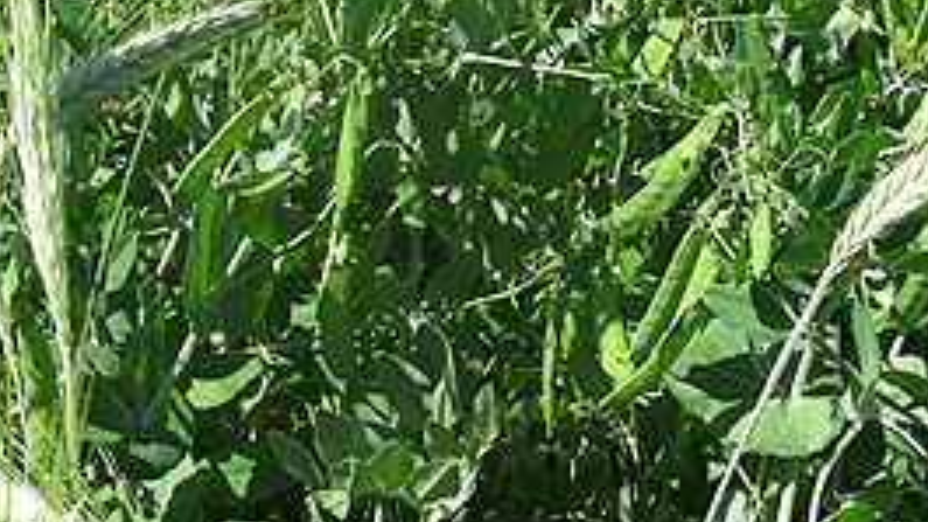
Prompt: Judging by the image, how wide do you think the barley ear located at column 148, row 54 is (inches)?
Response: 0.5 in.

